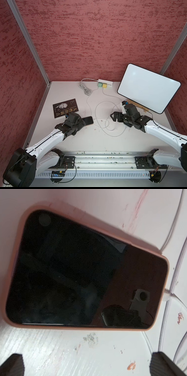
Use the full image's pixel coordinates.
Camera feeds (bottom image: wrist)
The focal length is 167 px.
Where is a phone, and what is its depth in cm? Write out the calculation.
Position in the image: (83, 273)
Edge pixels: (77, 328), (96, 226)
Apparent span = sqrt((96 - 77)^2 + (328 - 226)^2) = 104 px
True span: about 7.7 cm
Depth = focal length * true span / apparent span = 167 * 7.7 / 104 = 12.4 cm
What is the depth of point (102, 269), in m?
0.136
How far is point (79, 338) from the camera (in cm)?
14.8
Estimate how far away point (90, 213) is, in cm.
13.4
